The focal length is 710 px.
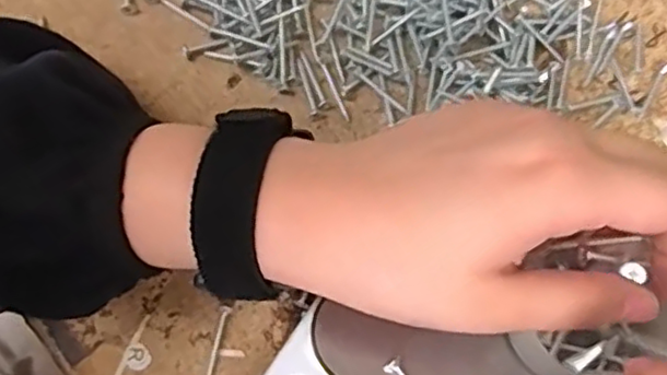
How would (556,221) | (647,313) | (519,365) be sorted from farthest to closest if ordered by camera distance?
1. (519,365)
2. (647,313)
3. (556,221)

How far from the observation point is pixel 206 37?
34.4 centimetres

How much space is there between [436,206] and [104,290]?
11.9 centimetres

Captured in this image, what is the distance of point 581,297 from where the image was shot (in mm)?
216

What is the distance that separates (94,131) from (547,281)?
150mm

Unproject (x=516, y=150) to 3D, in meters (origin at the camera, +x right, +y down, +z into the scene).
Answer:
(0.054, -0.011, 0.207)

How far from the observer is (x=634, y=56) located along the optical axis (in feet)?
1.202

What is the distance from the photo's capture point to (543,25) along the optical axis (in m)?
0.363

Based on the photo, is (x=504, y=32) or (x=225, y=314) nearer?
(x=225, y=314)

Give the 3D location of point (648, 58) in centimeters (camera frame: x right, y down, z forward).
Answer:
(16.4, -6.7, 36.8)

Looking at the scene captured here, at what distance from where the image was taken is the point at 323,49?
0.346m

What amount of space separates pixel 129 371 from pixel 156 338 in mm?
17

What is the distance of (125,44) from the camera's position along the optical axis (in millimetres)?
343

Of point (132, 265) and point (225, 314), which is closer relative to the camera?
point (132, 265)

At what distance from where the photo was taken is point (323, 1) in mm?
358

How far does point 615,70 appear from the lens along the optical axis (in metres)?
0.363

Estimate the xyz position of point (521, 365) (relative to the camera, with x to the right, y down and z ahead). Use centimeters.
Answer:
(7.4, 7.1, 27.7)

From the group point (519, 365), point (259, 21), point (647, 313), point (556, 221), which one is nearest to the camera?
point (556, 221)

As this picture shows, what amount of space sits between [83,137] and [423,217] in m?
0.109

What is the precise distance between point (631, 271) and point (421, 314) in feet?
0.234

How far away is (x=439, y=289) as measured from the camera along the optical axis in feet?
0.685

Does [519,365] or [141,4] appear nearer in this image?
[519,365]

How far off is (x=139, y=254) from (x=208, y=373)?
8.1 cm
